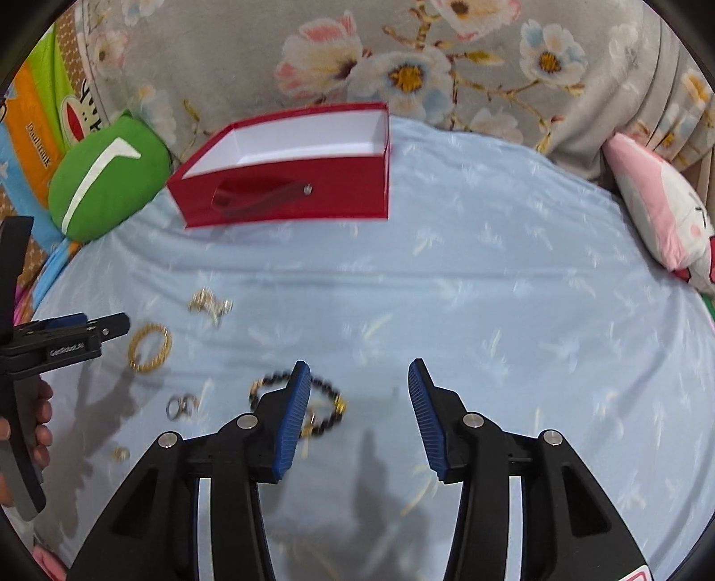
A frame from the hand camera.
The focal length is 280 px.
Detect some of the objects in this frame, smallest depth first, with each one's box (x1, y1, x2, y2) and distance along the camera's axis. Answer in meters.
black beaded bracelet: [249, 371, 347, 438], 0.177 m
gold bracelet: [128, 323, 172, 374], 0.216 m
gold hair clip: [188, 287, 233, 327], 0.261 m
red box: [167, 103, 390, 227], 0.288 m

